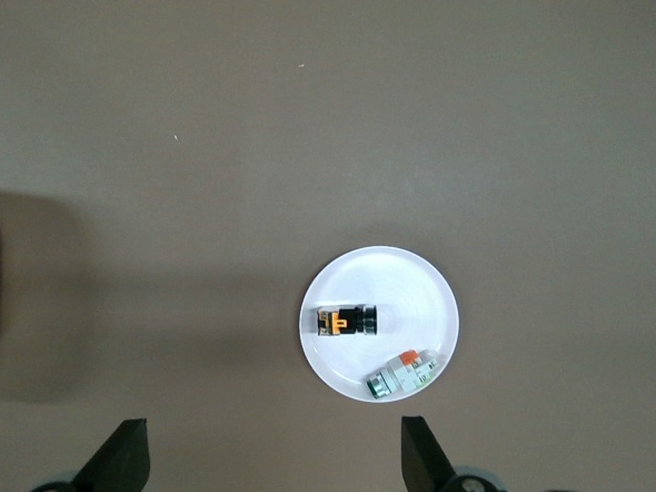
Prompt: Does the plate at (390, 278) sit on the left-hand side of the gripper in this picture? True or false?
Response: False.

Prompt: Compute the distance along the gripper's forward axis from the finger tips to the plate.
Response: 345 mm.

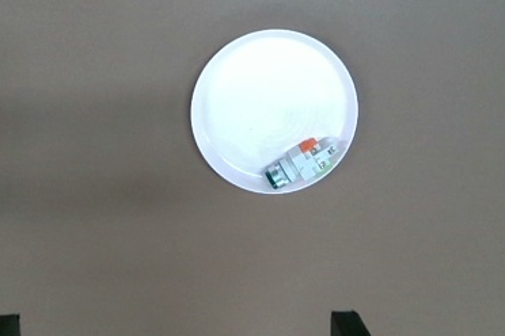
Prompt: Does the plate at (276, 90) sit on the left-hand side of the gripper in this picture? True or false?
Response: False.

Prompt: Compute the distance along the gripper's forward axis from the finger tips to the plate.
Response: 437 mm.

